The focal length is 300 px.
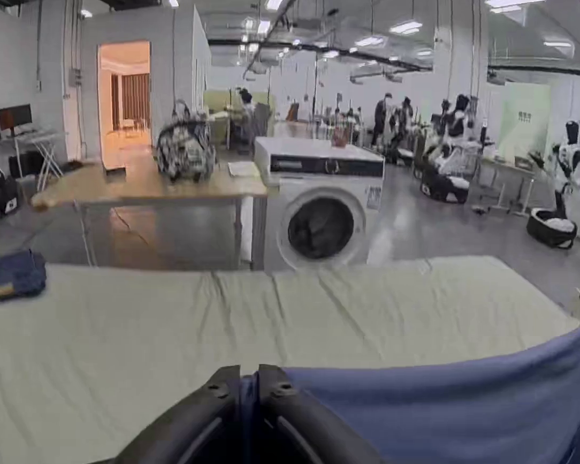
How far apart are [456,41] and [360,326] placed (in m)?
7.053

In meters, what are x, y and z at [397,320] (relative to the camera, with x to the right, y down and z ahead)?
(0.287, 0.228, 0.757)

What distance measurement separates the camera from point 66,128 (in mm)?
4354

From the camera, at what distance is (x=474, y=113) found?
5.654 meters

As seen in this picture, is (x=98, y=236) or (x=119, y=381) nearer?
(x=119, y=381)

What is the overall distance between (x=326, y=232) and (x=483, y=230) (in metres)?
2.740

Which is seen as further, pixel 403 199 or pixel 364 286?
pixel 403 199

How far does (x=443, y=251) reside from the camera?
2.638 m

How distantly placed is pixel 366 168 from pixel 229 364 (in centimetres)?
114.6

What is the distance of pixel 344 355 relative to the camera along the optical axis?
634 millimetres

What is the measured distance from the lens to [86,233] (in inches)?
48.68

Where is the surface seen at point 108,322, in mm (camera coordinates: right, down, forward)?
(-427, 219, 616)

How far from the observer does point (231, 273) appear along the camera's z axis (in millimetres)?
905

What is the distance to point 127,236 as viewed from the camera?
2.264 m

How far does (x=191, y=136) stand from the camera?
1197 mm

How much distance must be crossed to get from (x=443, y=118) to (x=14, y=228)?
19.259 ft

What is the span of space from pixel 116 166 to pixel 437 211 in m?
3.701

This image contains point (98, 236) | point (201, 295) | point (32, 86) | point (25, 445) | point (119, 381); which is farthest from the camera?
point (32, 86)

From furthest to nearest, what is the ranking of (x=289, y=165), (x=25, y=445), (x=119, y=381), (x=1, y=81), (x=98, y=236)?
(x=1, y=81) → (x=98, y=236) → (x=289, y=165) → (x=119, y=381) → (x=25, y=445)

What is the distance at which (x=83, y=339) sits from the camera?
545 millimetres

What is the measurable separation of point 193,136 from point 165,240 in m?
1.335

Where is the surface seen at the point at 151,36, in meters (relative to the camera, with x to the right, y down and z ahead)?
(-2.537, -3.852, 4.695)

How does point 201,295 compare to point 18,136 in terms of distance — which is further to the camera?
point 18,136
